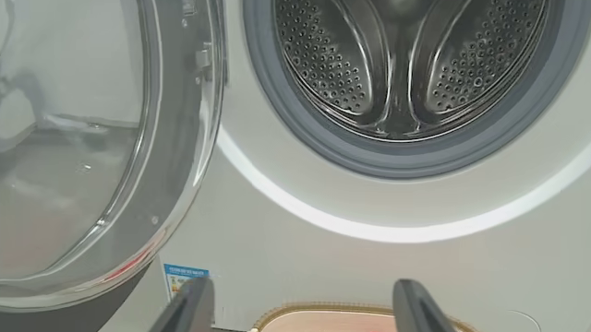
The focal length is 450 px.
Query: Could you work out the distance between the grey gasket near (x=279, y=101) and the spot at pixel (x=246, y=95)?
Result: Roughly 3.9 centimeters in a straight line.
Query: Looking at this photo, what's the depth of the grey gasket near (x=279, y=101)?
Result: 53.3 centimeters or so.
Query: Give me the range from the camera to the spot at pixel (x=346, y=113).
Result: Somewhere near 55.8 centimeters.
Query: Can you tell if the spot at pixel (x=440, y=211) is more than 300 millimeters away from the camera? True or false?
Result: true
